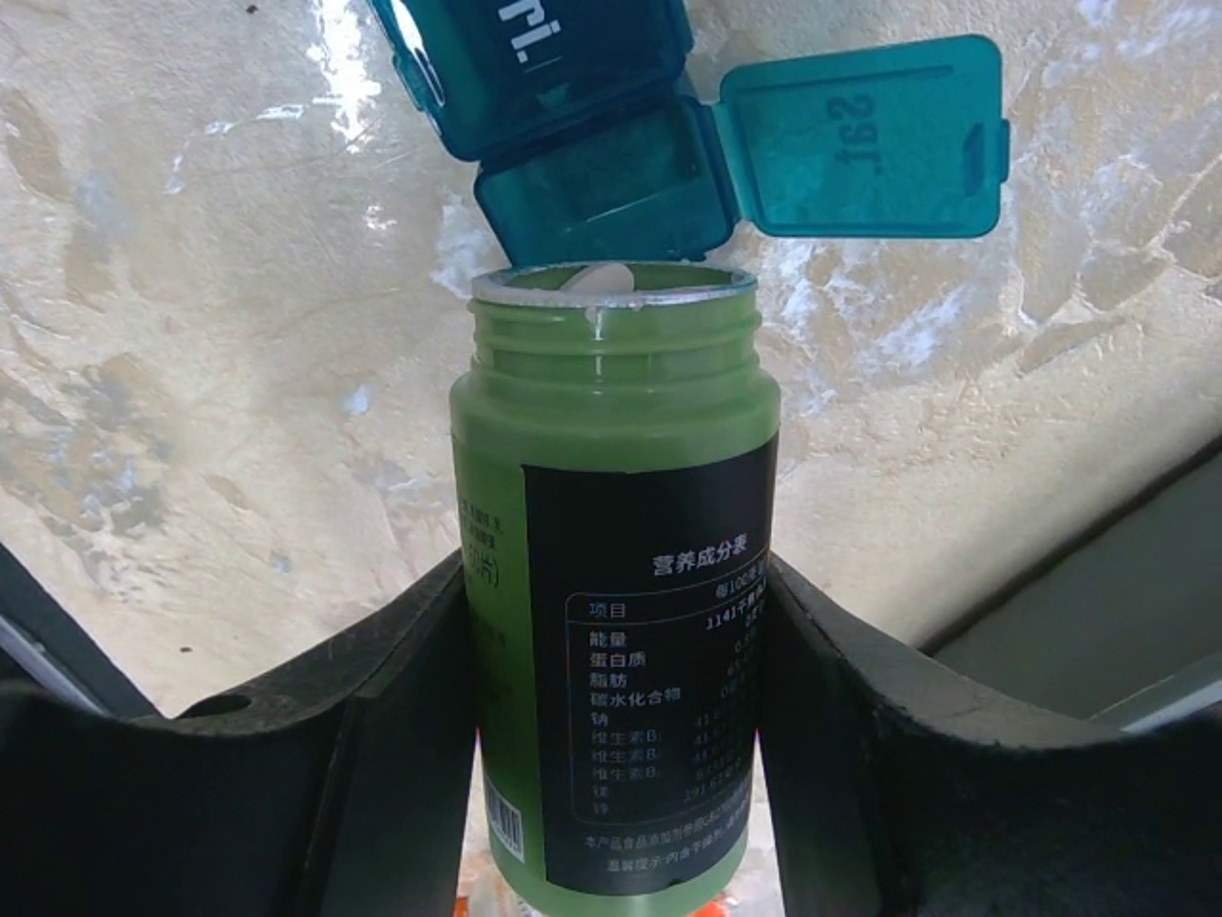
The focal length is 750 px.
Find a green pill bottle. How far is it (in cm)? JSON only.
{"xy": [611, 574], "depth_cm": 9.8}
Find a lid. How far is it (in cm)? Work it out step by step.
Location: (871, 138)
Opposite edges: (728, 164), (1009, 132)
Apparent size = sqrt((1009 - 728)^2 + (164 - 132)^2) = 283 px
Actual size ≈ 4.0 cm
Depth = focal length * actual size / apparent size = 750 * 4.0 / 283 = 10.6 cm
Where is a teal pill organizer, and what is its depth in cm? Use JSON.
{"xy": [554, 67], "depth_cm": 10.5}
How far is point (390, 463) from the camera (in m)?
0.190
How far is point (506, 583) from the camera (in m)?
0.104
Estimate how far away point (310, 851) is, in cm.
6.4
